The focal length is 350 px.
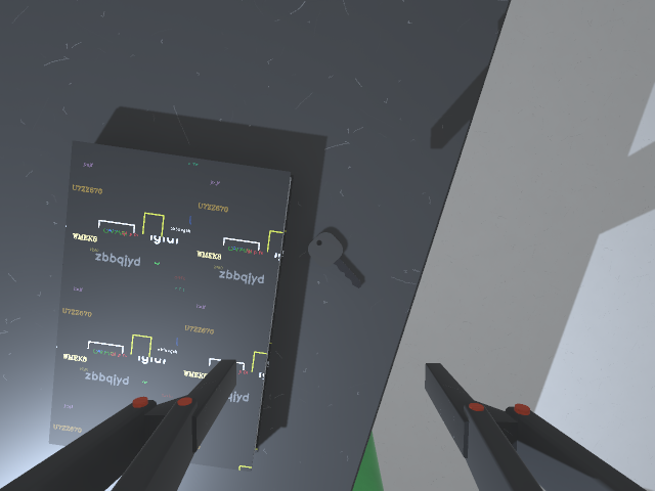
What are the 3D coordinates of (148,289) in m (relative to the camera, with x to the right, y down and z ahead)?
(-0.120, 0.030, 0.235)

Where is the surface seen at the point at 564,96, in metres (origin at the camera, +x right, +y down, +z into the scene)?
(0.744, -0.468, 1.101)

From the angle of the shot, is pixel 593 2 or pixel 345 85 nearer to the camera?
pixel 345 85

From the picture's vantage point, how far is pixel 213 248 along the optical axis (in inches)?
9.13

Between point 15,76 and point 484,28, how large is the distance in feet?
1.064

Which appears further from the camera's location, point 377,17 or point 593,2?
point 593,2

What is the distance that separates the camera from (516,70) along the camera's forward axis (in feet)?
3.593

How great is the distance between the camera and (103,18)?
23.9 centimetres

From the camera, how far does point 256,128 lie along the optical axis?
0.245m

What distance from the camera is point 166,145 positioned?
9.70 inches

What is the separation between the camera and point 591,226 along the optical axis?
3.725ft

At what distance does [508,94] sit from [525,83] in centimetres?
6.3

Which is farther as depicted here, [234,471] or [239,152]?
[234,471]

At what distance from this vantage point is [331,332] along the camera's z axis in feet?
0.844

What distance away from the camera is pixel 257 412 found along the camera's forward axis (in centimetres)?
24.2

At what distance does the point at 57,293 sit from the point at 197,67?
0.191 meters

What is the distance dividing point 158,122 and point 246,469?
250 mm

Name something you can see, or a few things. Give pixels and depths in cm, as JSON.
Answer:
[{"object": "book", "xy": [167, 289], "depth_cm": 23.5}, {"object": "key", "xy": [331, 255], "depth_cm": 24.9}]
